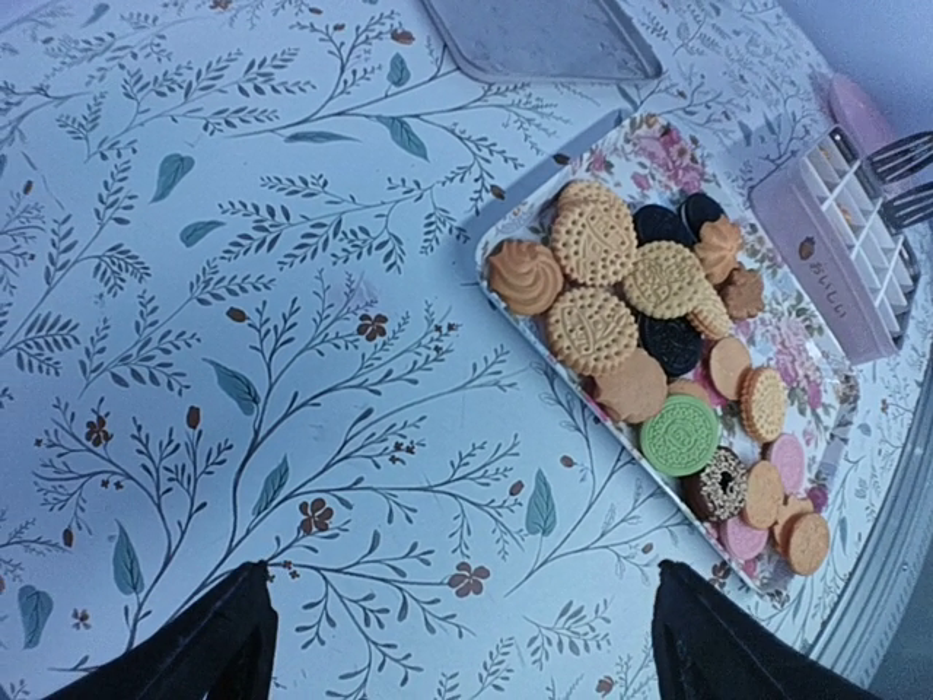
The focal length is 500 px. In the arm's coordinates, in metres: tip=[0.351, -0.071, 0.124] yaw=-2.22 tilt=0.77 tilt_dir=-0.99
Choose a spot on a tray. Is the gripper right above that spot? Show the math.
Tray: pixel (516, 40)
Going straight down, the gripper lands at: (378, 533)
Gap right in the image ~ 0.081 m
Gap up in the image ~ 0.320 m
Image right, in the arm's axes = (cos(yaw), sin(yaw)) = (cos(-2.22), sin(-2.22)) = (-0.605, -0.797)
Image up, in the arm's axes = (-sin(yaw), cos(yaw)) = (0.797, -0.605)
Move = gap right * image right + gap up * image up = 0.081 * (-0.605, -0.797) + 0.320 * (0.797, -0.605) = (0.206, -0.258) m
Target = tip + move = (0.351, -0.071) + (0.206, -0.258) = (0.557, -0.329) m
Distance to move = sqrt(0.206**2 + (-0.258)**2) = 0.330 m
Lined up (within 0.02 m)? 0.330 >= 0.02, so no
